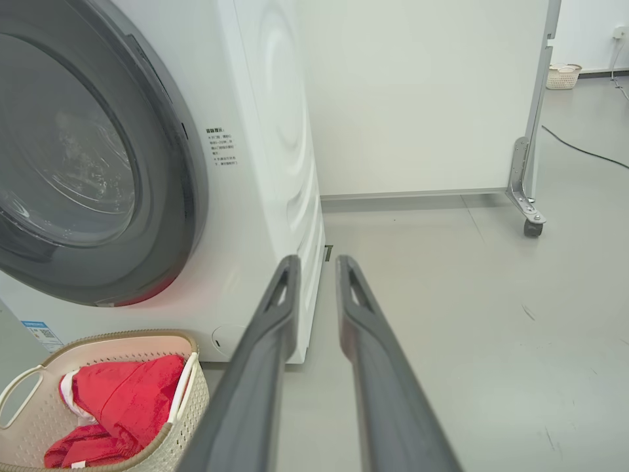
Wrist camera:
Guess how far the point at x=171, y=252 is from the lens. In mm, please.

424 mm

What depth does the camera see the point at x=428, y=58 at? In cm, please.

85.4 cm

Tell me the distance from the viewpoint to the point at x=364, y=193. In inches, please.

41.9 in

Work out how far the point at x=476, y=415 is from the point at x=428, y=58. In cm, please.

82.3 cm

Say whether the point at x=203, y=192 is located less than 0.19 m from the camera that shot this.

nope

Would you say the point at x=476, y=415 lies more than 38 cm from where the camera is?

yep

